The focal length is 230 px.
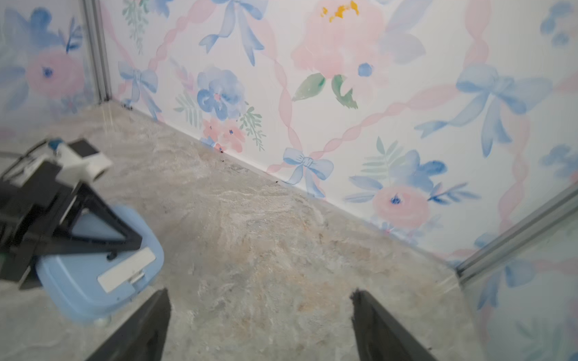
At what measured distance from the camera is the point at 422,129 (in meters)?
0.56

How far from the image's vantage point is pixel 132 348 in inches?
2.68

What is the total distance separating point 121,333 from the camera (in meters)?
0.07

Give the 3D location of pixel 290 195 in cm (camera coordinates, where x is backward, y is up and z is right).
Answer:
(-65.7, -3.9, -0.2)

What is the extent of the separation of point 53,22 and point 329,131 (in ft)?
2.40

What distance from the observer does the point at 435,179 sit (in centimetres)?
61.5

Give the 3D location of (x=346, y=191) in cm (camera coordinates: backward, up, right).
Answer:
(-68.9, -2.7, 16.2)

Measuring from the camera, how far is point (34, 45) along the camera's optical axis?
0.47 metres

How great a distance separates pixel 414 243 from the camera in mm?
720

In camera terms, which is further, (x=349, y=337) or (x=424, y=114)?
(x=424, y=114)

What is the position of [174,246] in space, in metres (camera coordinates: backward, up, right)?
(-0.426, -0.118, -0.224)

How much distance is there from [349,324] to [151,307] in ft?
1.53

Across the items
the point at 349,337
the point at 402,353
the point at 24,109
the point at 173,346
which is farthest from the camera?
the point at 24,109

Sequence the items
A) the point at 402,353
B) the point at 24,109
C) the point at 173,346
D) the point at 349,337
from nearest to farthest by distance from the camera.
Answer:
the point at 402,353, the point at 173,346, the point at 349,337, the point at 24,109

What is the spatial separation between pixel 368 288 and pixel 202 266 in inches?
14.30

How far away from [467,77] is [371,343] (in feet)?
1.90

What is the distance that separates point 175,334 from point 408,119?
0.61 metres

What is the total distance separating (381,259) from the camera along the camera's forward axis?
618mm

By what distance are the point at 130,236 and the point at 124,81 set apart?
2.243ft

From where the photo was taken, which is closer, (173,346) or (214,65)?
(173,346)

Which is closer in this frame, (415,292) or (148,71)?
(415,292)

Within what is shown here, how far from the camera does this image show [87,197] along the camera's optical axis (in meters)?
0.20

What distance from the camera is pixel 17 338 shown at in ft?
0.86
